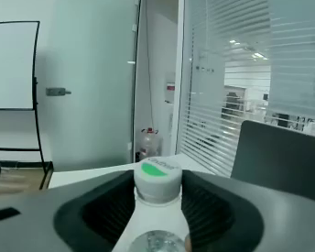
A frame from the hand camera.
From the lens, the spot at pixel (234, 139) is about forty-eight centimetres away.
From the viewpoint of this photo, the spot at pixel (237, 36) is forty-one centimetres away.
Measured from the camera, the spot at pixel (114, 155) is one hundred sixty-two centimetres away.
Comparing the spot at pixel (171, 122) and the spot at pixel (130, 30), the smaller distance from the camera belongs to the spot at pixel (130, 30).
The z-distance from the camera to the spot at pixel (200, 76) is sixty-two centimetres.
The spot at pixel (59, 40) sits one hundred one centimetres from the camera.
